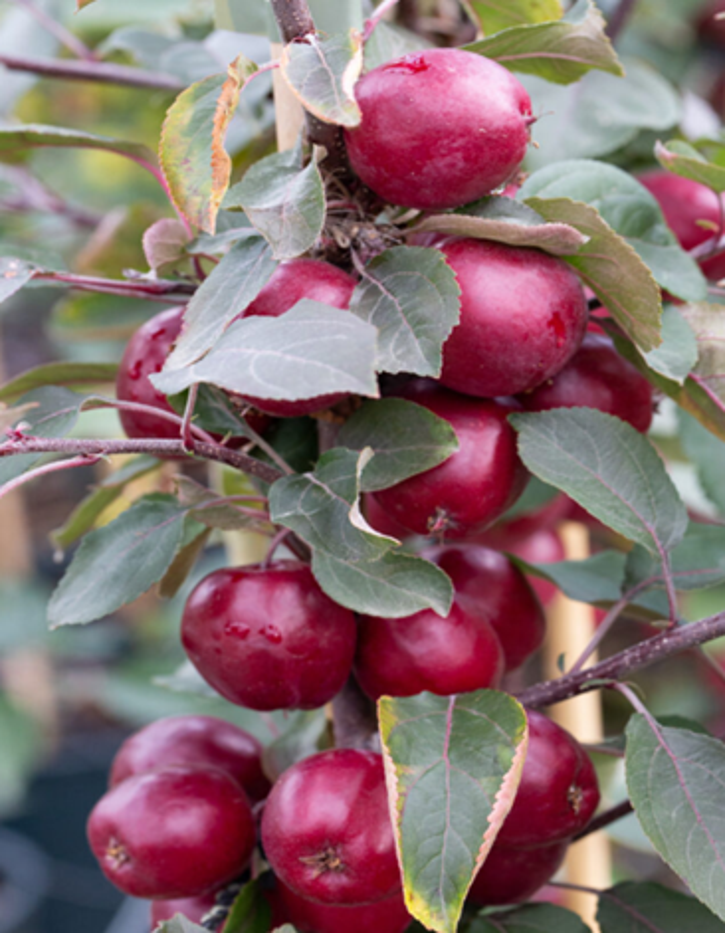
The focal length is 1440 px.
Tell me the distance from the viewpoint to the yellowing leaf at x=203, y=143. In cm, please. approximately 54.0 centimeters
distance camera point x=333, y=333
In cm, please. approximately 48.5 centimeters
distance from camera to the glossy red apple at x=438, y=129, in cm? approximately 53.5 centimeters
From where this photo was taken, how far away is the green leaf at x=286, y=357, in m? approximately 0.480 meters
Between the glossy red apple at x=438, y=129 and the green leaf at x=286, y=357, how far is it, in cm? approximately 11.7 centimeters
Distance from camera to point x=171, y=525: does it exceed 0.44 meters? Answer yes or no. yes
